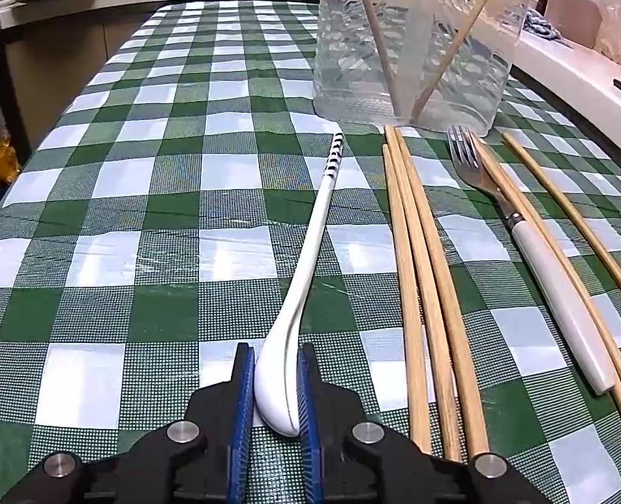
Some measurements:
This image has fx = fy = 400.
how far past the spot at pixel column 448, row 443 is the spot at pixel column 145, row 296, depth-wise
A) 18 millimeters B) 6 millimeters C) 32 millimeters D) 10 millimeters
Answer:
C
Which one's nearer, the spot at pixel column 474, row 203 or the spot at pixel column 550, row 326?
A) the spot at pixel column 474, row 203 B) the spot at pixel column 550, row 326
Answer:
B
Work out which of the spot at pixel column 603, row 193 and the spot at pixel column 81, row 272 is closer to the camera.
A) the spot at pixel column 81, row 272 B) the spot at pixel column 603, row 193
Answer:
A
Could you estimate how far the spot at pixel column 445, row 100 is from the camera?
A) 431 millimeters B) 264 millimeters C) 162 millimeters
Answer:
B
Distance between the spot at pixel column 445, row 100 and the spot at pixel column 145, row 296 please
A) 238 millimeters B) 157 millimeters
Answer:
A
